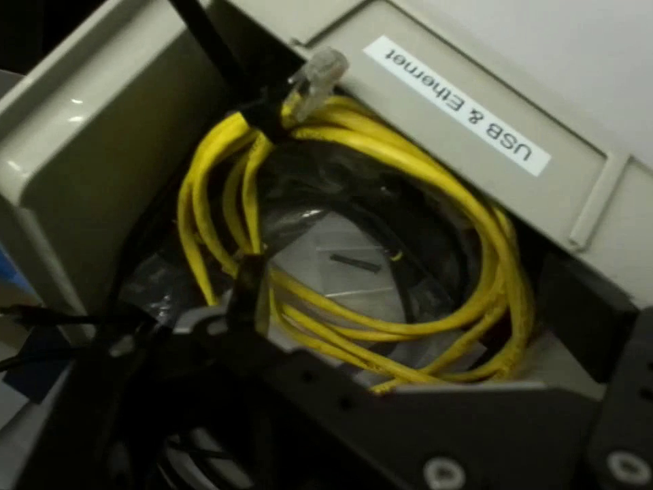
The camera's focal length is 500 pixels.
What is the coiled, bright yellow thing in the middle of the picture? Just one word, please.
Cable
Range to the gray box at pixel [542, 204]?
15.7 cm
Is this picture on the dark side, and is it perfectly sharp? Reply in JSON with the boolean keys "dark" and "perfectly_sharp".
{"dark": true, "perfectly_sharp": false}
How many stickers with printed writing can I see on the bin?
There is one sticker with printed writing on the bin.
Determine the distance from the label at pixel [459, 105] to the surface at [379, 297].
12.3 cm
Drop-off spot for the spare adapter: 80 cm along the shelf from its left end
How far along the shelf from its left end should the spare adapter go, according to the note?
80 cm
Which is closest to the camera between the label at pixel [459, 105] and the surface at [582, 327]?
the surface at [582, 327]
